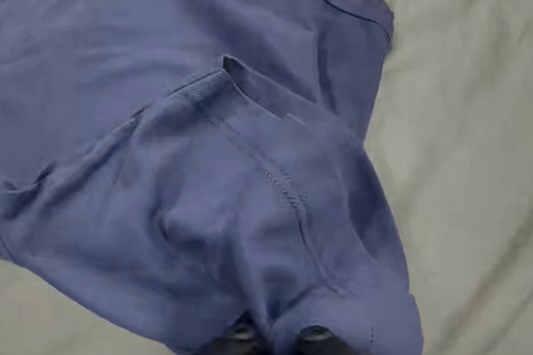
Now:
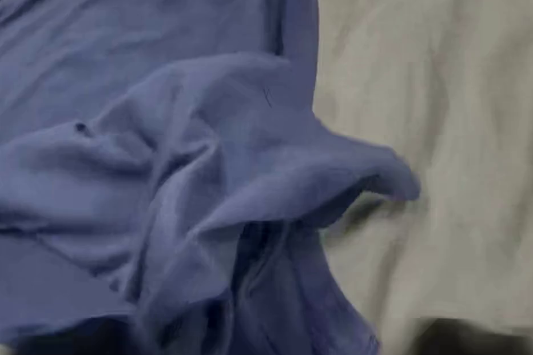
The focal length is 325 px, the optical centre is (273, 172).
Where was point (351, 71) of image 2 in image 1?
out of view
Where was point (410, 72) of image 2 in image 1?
out of view
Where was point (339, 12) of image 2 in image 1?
out of view
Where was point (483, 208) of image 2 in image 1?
out of view
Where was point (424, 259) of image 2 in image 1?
out of view
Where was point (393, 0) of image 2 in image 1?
out of view
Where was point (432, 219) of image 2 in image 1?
out of view
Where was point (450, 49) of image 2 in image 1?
out of view
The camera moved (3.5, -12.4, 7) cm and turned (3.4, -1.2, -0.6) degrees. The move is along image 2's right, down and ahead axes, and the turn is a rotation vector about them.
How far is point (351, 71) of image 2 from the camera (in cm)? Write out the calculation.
In image 1: out of view, so can't triangulate
Depth: about 14.1 cm
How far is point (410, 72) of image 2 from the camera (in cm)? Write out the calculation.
In image 1: out of view, so can't triangulate
Depth: about 13.8 cm
